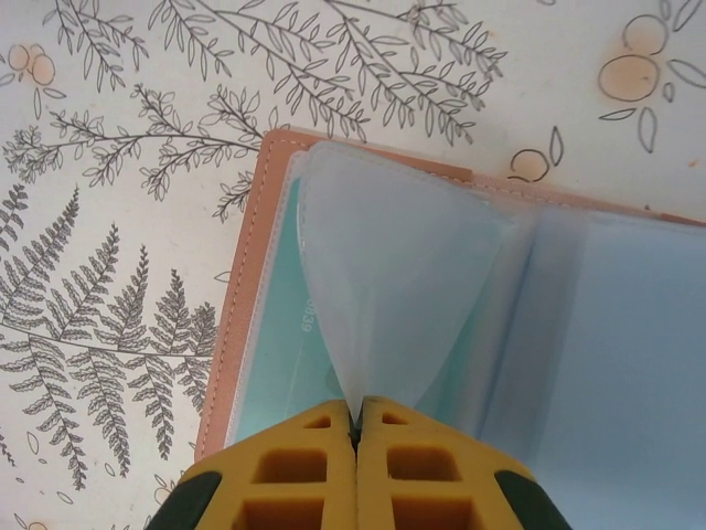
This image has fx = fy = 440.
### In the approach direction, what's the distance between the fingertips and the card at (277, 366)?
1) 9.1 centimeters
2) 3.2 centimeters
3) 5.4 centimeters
2

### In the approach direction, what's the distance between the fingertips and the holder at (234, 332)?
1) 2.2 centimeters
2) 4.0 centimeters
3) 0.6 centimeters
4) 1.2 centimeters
2

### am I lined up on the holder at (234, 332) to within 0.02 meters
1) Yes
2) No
2

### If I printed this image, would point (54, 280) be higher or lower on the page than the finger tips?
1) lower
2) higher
2

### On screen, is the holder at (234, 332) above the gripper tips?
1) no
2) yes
2

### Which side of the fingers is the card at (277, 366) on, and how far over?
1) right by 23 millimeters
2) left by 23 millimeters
2

